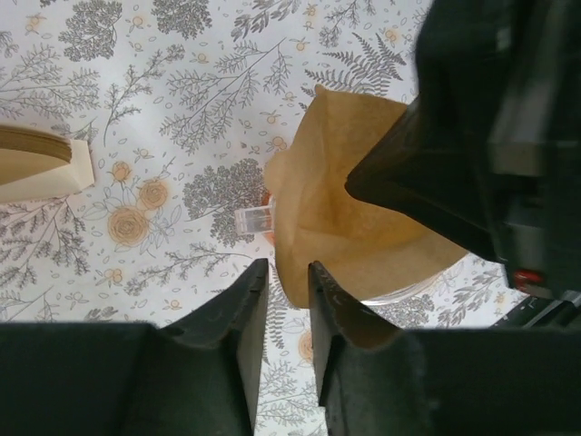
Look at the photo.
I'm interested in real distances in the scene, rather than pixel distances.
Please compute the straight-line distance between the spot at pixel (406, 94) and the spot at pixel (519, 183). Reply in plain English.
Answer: Straight line: 35.5 centimetres.
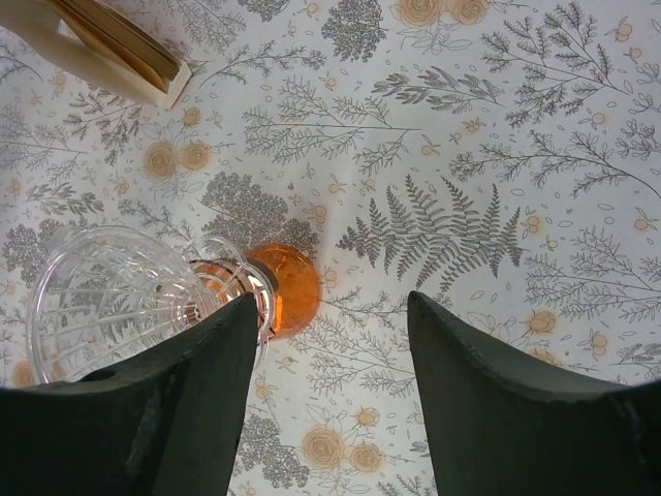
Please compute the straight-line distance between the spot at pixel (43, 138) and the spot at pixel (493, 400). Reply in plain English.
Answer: Straight line: 53.8 centimetres.
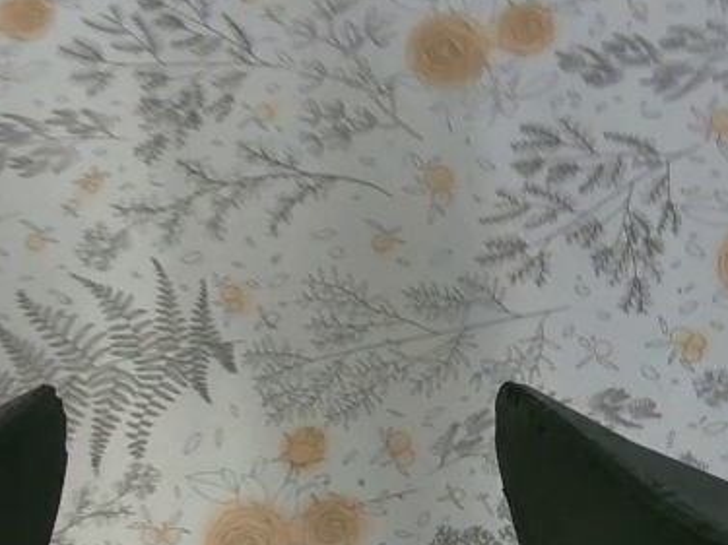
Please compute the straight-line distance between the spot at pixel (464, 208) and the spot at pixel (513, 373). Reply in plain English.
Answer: Straight line: 8.4 centimetres.
